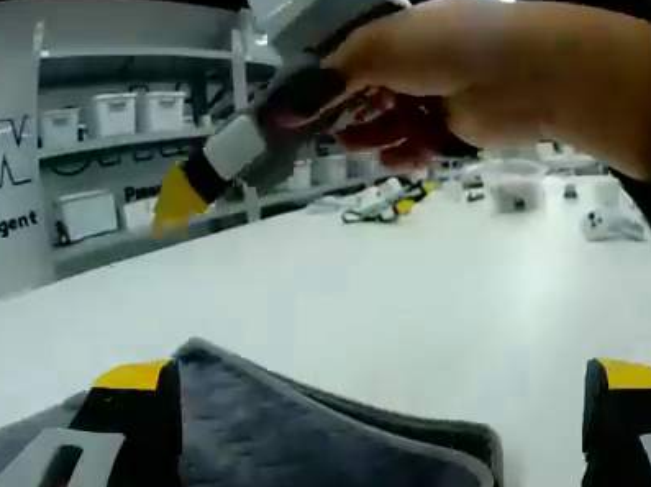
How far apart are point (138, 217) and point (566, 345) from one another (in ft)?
7.85

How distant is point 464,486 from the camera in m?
0.14

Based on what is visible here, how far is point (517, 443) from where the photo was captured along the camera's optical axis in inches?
6.82

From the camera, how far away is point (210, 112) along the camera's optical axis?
2.81 metres

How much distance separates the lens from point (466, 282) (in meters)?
0.45

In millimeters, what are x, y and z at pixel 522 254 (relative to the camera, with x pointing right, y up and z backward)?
(318, -24, -502)

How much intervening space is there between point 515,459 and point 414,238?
58.5cm

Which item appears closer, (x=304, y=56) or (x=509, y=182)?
(x=304, y=56)

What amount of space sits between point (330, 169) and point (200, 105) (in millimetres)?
1398

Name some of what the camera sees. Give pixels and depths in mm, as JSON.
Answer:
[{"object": "grey folded towel", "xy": [322, 476], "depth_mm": 172}, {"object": "white table", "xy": [389, 295], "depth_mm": 454}]

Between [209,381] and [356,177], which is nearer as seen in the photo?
[209,381]

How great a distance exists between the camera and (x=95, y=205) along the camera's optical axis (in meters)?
1.87

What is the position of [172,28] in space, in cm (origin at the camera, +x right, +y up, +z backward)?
(-141.7, 180.1, -241.0)

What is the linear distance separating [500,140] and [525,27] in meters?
0.05

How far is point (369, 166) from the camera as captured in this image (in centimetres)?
369.1

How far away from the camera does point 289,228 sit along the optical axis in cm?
103.6

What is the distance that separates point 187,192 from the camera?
0.567ft

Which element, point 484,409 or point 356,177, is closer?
point 484,409
